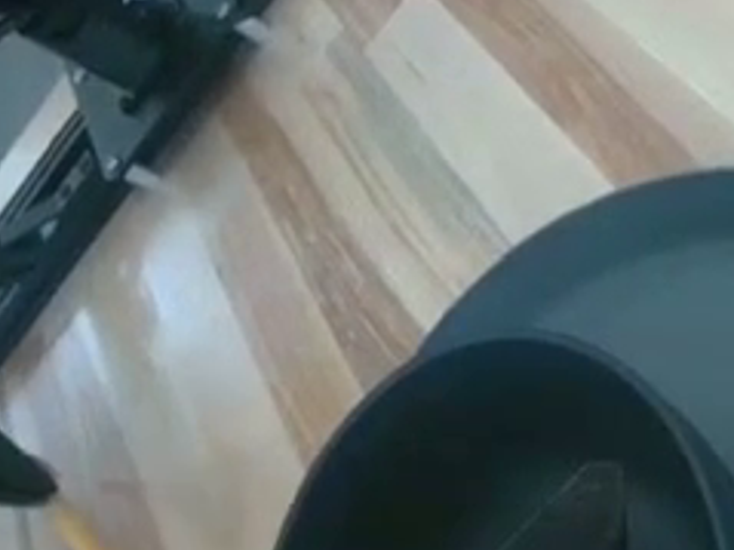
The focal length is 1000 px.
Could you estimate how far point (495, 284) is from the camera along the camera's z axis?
1.126ft

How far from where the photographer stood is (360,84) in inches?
19.57

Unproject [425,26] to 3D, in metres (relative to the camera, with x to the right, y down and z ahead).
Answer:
(0.029, -0.115, 0.476)

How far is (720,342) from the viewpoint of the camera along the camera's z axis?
0.29 metres

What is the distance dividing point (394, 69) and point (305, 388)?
6.05 inches

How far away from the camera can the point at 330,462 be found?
0.29 metres

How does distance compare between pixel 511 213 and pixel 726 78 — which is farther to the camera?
pixel 511 213

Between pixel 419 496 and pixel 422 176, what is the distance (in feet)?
0.58

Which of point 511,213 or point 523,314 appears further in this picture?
point 511,213

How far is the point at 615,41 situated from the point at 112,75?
315 millimetres

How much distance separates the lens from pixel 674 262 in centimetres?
31.5

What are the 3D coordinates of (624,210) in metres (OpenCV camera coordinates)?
(0.084, -0.021, 0.319)

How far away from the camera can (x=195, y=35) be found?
58.8 centimetres

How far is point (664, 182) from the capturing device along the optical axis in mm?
307

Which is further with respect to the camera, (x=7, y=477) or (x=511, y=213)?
(x=7, y=477)

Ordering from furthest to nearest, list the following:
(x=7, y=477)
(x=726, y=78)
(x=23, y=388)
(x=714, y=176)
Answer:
(x=23, y=388) → (x=7, y=477) → (x=726, y=78) → (x=714, y=176)

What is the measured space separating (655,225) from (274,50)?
0.31 m

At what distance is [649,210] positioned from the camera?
31.5 centimetres

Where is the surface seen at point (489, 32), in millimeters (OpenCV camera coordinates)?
(54, -105, 439)

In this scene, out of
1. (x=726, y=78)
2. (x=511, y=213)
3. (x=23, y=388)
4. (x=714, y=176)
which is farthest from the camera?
(x=23, y=388)

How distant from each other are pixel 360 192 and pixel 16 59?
3167 mm

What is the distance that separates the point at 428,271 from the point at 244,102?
0.20m

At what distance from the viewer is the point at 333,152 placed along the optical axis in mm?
494
